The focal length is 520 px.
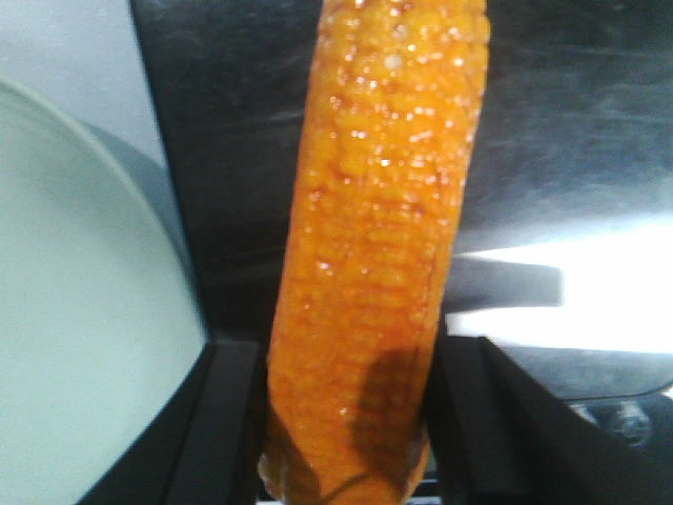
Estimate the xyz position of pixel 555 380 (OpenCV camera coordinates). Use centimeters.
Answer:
(6.1, 3.8, 14.3)

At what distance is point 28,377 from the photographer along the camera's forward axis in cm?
20.3

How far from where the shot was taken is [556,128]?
0.13 metres

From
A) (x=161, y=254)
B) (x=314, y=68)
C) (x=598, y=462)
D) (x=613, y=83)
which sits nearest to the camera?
(x=598, y=462)

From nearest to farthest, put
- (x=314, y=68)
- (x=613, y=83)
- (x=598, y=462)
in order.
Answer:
(x=598, y=462) < (x=314, y=68) < (x=613, y=83)

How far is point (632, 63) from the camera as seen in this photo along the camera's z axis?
124 mm

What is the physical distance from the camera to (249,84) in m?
0.14

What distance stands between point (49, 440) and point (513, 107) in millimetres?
208

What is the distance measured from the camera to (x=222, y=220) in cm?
14.6

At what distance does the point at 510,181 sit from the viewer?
0.437 ft

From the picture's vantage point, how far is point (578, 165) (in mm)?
130

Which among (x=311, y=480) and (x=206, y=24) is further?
(x=206, y=24)

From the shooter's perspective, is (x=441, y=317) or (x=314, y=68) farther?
(x=441, y=317)

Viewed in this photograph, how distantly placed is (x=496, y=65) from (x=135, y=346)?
15.4 centimetres

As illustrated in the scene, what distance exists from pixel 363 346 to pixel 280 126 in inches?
2.67

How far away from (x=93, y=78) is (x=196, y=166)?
0.07 m

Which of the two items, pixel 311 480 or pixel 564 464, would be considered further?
pixel 311 480

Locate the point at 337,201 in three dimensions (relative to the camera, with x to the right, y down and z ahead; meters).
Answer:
(0.001, -0.007, 0.095)

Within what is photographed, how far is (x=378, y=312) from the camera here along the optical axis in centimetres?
9.7

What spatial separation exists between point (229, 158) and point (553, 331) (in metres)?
0.10

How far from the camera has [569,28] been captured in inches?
4.89

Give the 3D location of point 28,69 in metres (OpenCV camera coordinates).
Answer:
(-0.106, -0.059, 0.182)
